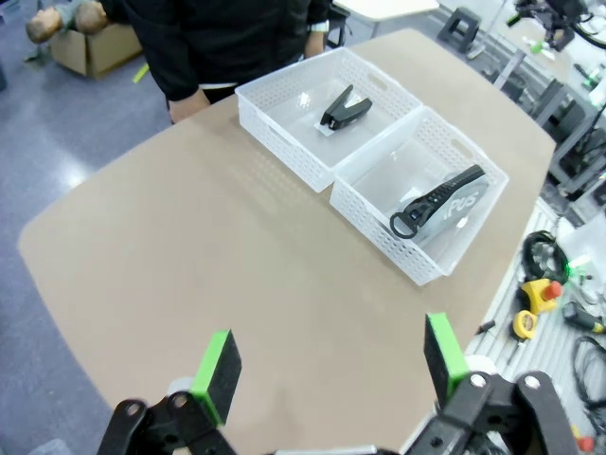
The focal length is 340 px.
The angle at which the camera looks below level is 58 deg.
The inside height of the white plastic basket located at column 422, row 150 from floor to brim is 3 inches.
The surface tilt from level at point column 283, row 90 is 81 deg.
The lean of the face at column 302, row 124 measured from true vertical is 88 deg.
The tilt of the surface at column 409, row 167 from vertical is 90 deg.
